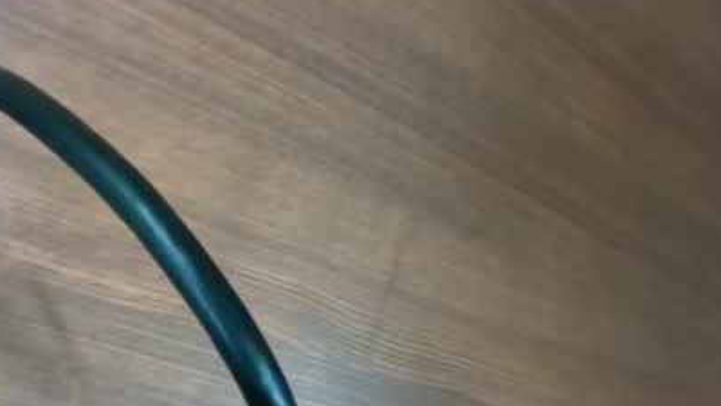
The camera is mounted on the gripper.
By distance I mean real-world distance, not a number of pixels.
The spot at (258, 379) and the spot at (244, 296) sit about 0.230 metres from each other.
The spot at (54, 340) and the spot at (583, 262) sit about 0.354 metres from each other.
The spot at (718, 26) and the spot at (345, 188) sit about 0.398 metres from each other.
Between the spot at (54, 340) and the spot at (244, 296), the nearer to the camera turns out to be the spot at (54, 340).
